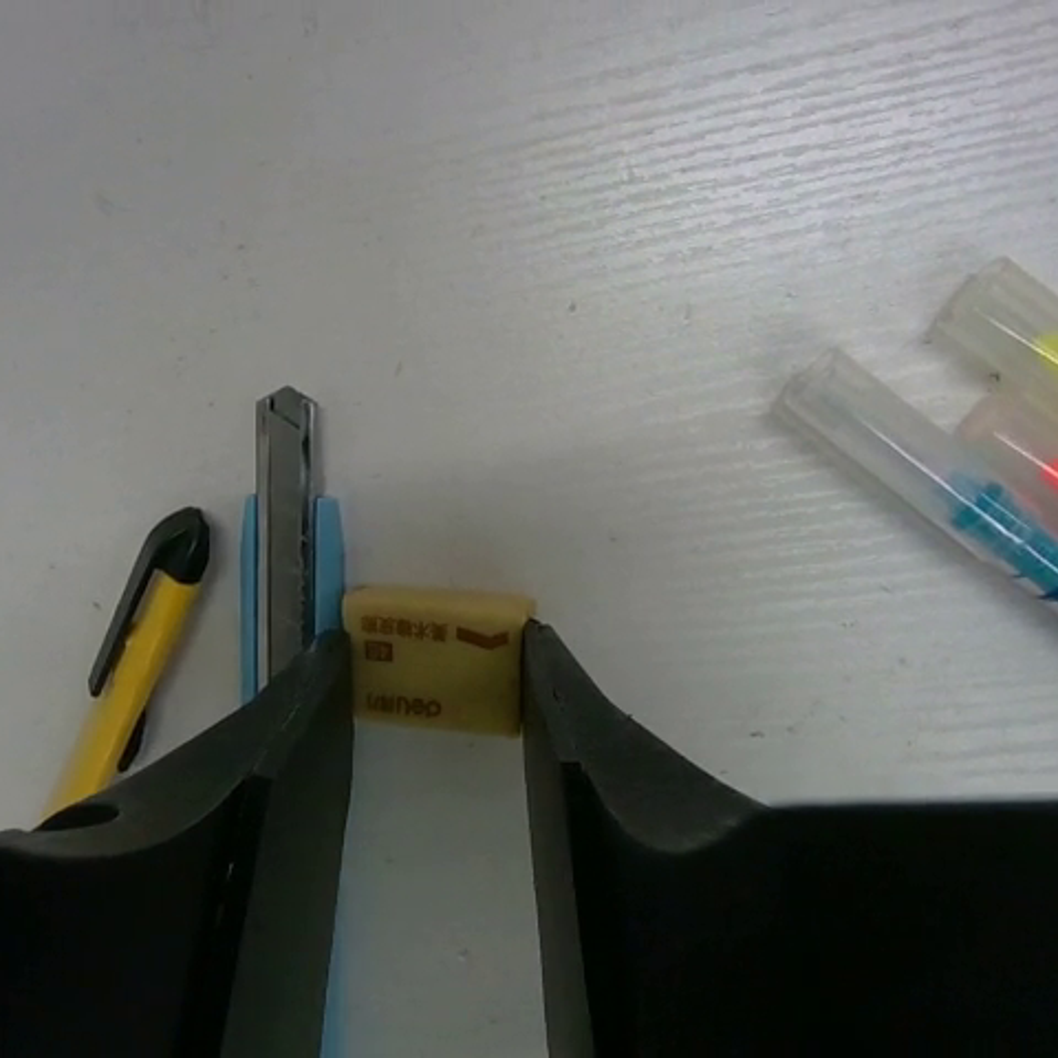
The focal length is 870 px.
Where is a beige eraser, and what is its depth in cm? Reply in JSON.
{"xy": [435, 649], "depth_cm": 14.5}
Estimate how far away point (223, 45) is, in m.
0.145
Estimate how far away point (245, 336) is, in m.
0.153
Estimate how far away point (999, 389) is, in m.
0.132
